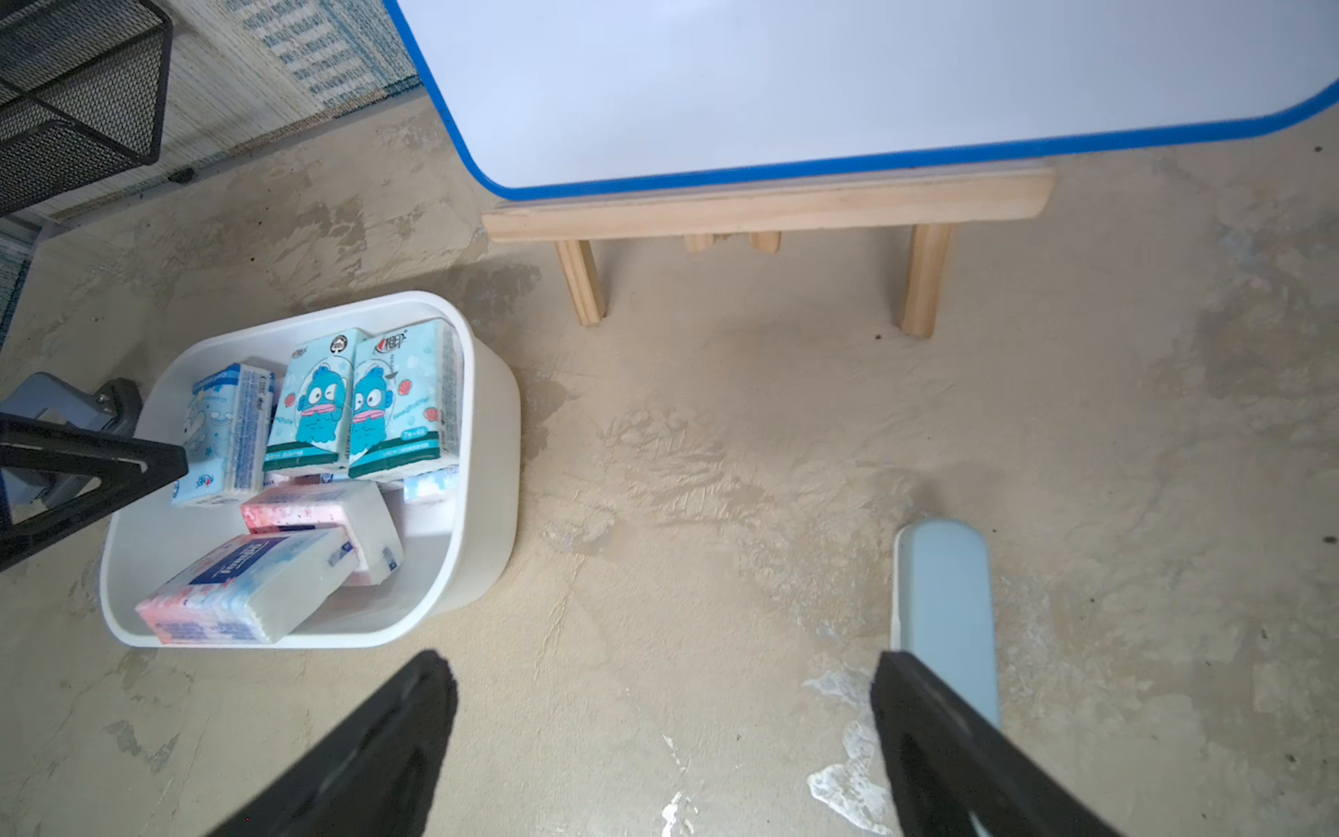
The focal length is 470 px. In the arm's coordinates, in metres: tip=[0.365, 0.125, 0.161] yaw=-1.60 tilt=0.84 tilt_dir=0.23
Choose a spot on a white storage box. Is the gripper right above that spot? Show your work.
White storage box: pixel (457, 550)
Where the gripper would land: (746, 629)
Error right in the picture ≈ -0.123 m
Error up in the picture ≈ 0.031 m
Picture right, in the arm's axes = (cos(yaw), sin(yaw)) = (cos(-1.60), sin(-1.60)) = (-0.029, -1.000)
Picture up, in the arm's axes = (-sin(yaw), cos(yaw)) = (1.000, -0.029)
Move = error right · picture right + error up · picture up = -0.123 · (-0.029, -1.000) + 0.031 · (1.000, -0.029) = (0.035, 0.122) m
New position = tip + move = (0.365, 0.125) + (0.035, 0.122) = (0.400, 0.247) m
Distance to move = √(0.035² + 0.122²) = 0.127 m
Lined up (within 0.02 m)? 0.127 ≥ 0.02, so no
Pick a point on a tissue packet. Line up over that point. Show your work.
Tissue packet: pixel (411, 361)
Where the gripper would land: (746, 629)
Error right in the picture ≈ -0.164 m
Error up in the picture ≈ 0.122 m
Picture right, in the arm's axes = (cos(yaw), sin(yaw)) = (cos(-1.60), sin(-1.60)) = (-0.029, -1.000)
Picture up, in the arm's axes = (-sin(yaw), cos(yaw)) = (1.000, -0.029)
Move = error right · picture right + error up · picture up = -0.164 · (-0.029, -1.000) + 0.122 · (1.000, -0.029) = (0.127, 0.160) m
New position = tip + move = (0.365, 0.125) + (0.127, 0.160) = (0.492, 0.285) m
Distance to move = √(0.127² + 0.160²) = 0.204 m
Lined up before moving (within 0.02 m)? 0.204 ≥ 0.02, so no
